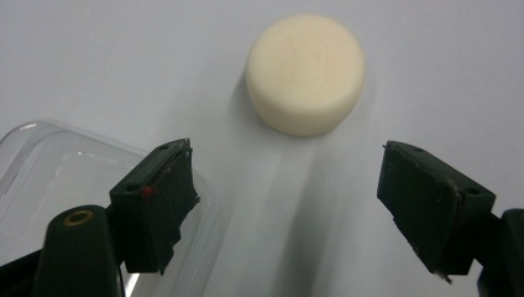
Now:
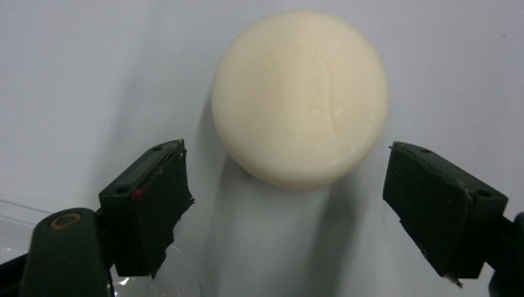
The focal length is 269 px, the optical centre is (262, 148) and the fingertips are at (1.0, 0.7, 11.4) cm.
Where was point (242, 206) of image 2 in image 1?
[256, 155]
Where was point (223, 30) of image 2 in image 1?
[256, 32]
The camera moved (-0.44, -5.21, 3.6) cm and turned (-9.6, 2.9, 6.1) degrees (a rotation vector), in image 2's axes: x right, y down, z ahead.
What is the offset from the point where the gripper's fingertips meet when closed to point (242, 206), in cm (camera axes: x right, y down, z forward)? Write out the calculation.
Match in image 1: (256, 155)
Lens distortion: small
Corrected for the turn = (256, 155) rotated by (9.6, -2.9, -6.1) degrees = (241, 111)
Disparity in y = 111 - 206 = -95 px
Pixels from centre = 111 - 148 = -37 px
Depth = (focal length * move down - pixels from centre * move ahead) / disparity = (269 * (-5.21) - (-37) * 3.6) / (-95) = (-1401.49 - (-133.2)) / (-95) = -1268.29 / (-95) = 13.4 cm
Right of the camera = (x - centre x) * depth / focal length = (242 - 262) * 13.4 / 269 = -1.0 cm
Down from the camera = (y - centre y) * depth / focal length = (206 - 148) * 13.4 / 269 = 2.9 cm
From the fingertips = (right, down, depth) - fingertips = (-1.0, 2.9, 13.4) - (1.0, 0.7, 11.4) = (-2.0, 2.2, 2.0) cm
Between the fingers? no
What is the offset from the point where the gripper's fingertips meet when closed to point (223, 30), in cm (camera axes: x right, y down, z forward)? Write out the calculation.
Match in image 1: (256, 32)
Lens distortion: small
Corrected for the turn = (256, 32) rotated by (9.6, -2.9, -6.1) degrees = (225, -24)
Disparity in y = -24 - 30 = -54 px
Pixels from centre = -24 - 148 = -172 px
Depth = (focal length * move down - pixels from centre * move ahead) / disparity = (269 * (-5.21) - (-172) * 3.6) / (-54) = (-1401.49 - (-619.2)) / (-54) = -782.29 / (-54) = 14.5 cm
Right of the camera = (x - centre x) * depth / focal length = (223 - 262) * 14.5 / 269 = -2.1 cm
Down from the camera = (y - centre y) * depth / focal length = (30 - 148) * 14.5 / 269 = -6.4 cm
From the fingertips = (right, down, depth) - fingertips = (-2.1, -6.4, 14.5) - (1.0, 0.7, 11.4) = (-3.1, -7.1, 3.1) cm
Between the fingers? no
